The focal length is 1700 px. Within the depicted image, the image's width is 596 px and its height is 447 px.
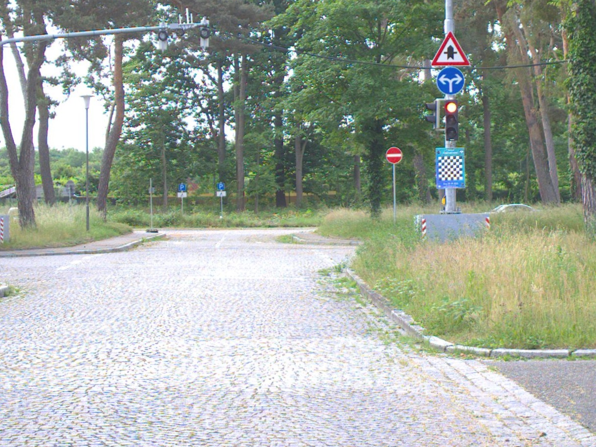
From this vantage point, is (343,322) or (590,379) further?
(343,322)

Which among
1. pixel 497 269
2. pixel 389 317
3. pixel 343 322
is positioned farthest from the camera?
pixel 389 317

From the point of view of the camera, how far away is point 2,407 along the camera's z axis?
1230cm

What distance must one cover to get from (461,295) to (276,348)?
147 inches

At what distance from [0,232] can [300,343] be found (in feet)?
117

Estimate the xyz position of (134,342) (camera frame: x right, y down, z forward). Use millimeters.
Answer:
(-1726, 1239, 17875)

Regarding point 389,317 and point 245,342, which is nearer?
point 245,342

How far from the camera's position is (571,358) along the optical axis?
53.8 feet

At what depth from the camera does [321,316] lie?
2212cm

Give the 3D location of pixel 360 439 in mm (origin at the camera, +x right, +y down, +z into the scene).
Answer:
(393, 1349, 10678)

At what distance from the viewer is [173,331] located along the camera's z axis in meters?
19.1

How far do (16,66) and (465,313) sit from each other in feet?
142

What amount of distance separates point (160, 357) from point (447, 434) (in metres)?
5.29

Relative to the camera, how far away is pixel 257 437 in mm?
10733

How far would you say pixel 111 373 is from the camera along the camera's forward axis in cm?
1458

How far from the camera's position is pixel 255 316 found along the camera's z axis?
21.8 meters

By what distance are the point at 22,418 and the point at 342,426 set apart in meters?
2.20

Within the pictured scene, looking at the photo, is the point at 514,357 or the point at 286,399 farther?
the point at 514,357

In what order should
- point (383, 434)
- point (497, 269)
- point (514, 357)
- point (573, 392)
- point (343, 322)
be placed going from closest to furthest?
1. point (383, 434)
2. point (573, 392)
3. point (514, 357)
4. point (497, 269)
5. point (343, 322)

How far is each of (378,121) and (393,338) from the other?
47.2 meters

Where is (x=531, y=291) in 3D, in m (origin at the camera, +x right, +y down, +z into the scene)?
(2.69, 0.78, 19.61)

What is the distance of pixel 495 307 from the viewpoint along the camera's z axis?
62.6 feet

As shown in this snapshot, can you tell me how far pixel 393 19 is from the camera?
64.0 m
